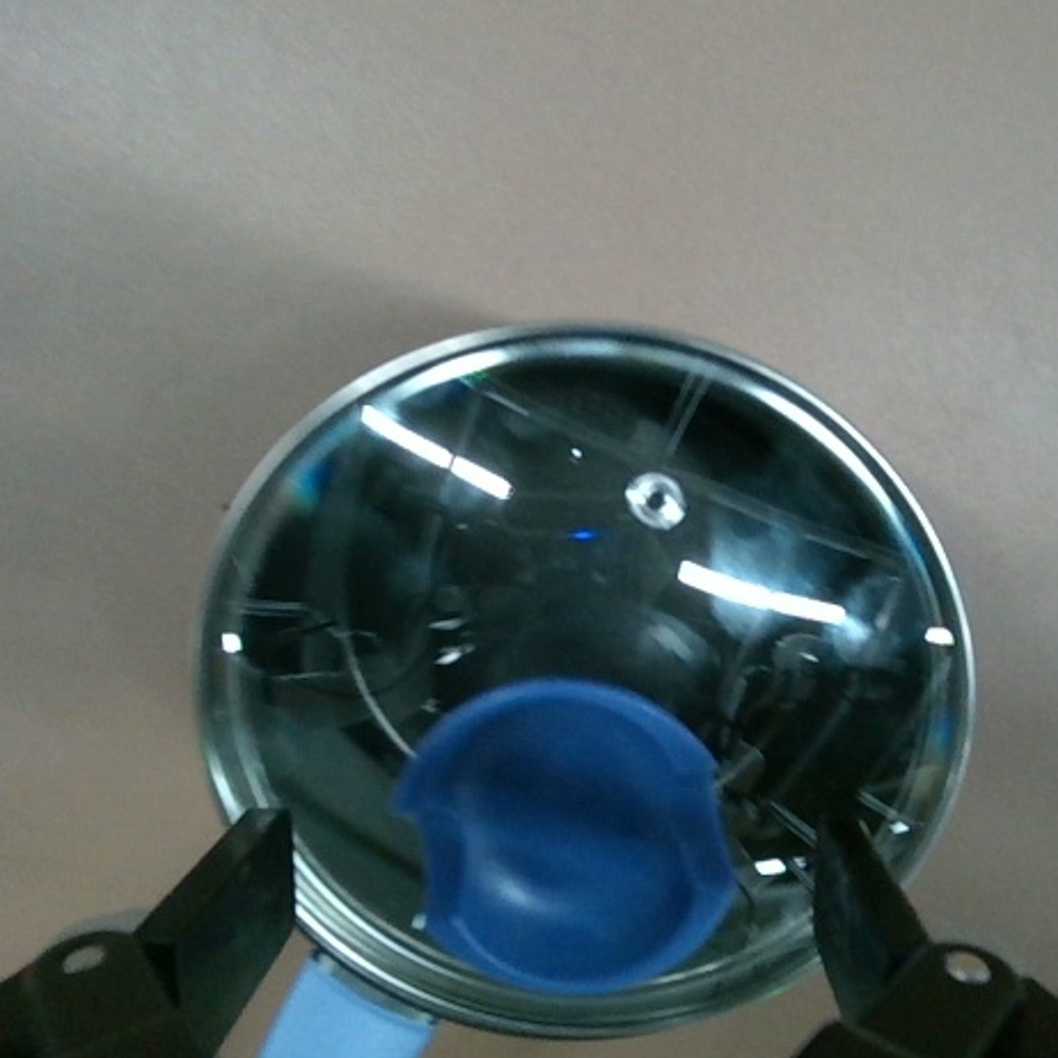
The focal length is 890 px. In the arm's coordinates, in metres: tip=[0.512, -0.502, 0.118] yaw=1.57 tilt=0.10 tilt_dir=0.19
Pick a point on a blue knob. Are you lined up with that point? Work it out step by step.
Blue knob: at (571, 832)
Where the gripper would land: (556, 867)
Error right in the picture ≈ 0.003 m
Error up in the picture ≈ 0.012 m
Picture right, in the arm's axes = (cos(yaw), sin(yaw)) = (cos(1.57), sin(1.57)) = (0.001, 1.000)
Picture up, in the arm's axes = (-sin(yaw), cos(yaw)) = (-1.000, 0.001)
Move = error right × picture right + error up × picture up = 0.003 × (0.001, 1.000) + 0.012 × (-1.000, 0.001) = (-0.012, 0.003) m
Target = tip + move = (0.512, -0.502) + (-0.012, 0.003) = (0.500, -0.499) m
Distance to move = √((-0.012)² + 0.003²) = 0.012 m
Lined up (within 0.02 m)? 0.012 < 0.02, so yes
